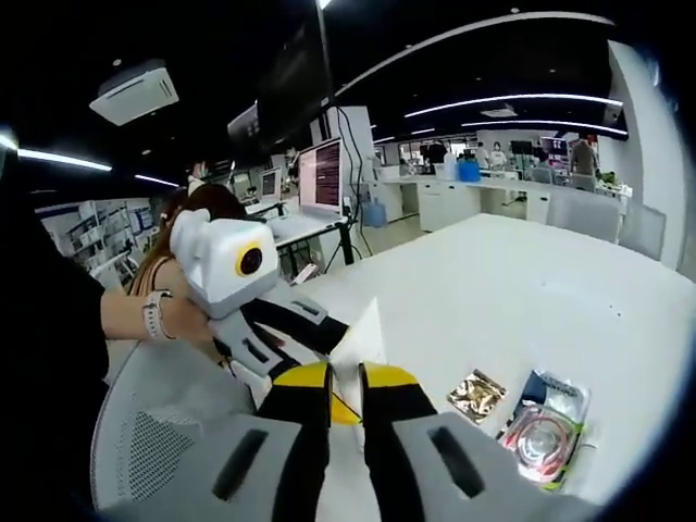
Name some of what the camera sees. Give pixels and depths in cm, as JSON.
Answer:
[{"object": "gold sachet", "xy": [476, 394], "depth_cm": 22.0}]

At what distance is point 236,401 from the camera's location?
25.8cm

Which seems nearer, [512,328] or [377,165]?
[512,328]

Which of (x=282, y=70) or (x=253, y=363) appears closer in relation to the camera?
(x=253, y=363)

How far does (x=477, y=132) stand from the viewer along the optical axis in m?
4.289

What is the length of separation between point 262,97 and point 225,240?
0.887 meters

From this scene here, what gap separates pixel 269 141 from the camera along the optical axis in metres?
0.786

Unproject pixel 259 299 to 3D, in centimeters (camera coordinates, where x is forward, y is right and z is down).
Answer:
(18.9, -7.6, 3.5)

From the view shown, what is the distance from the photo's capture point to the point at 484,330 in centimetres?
32.4

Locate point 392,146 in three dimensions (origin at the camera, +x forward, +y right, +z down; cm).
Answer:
(513.0, 114.0, -282.9)

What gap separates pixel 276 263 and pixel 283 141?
67.0 cm

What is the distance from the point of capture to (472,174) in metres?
2.389

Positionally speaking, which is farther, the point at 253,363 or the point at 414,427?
the point at 253,363

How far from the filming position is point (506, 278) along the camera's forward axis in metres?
0.442

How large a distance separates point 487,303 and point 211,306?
448mm

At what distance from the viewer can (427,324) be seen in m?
0.374

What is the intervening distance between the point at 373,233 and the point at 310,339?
3268mm

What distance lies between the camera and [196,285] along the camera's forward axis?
0.144m
